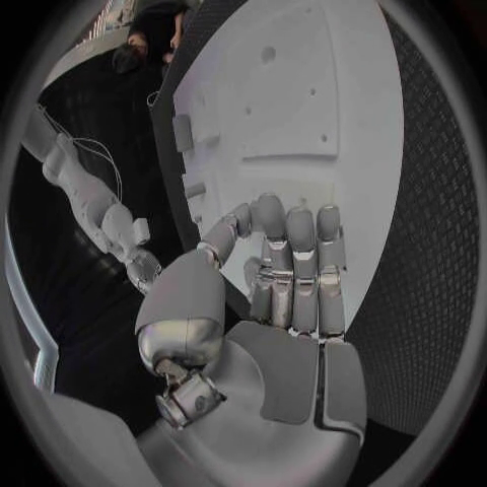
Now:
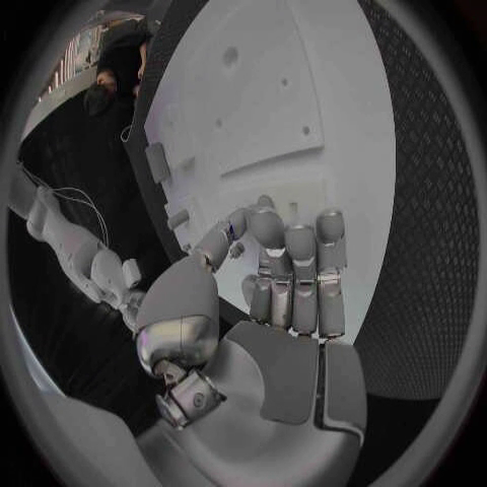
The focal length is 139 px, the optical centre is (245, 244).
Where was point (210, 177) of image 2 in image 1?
[232, 158]
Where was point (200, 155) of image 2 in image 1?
[225, 136]
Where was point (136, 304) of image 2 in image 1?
[141, 262]
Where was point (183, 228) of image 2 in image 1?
[197, 200]
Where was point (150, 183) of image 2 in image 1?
[171, 150]
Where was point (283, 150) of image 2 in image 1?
[301, 150]
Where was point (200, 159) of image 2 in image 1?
[224, 139]
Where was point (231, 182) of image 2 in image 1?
[251, 167]
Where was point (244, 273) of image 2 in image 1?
[248, 254]
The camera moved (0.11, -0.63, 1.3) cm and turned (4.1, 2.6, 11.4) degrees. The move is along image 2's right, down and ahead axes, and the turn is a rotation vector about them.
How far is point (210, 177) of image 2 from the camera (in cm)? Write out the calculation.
Match in image 1: (232, 158)
Lens distortion: too large to triangulate
Depth ~ 16.1 cm
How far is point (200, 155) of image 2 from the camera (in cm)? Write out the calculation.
Match in image 1: (225, 136)
Lens distortion: too large to triangulate
Depth ~ 15.5 cm
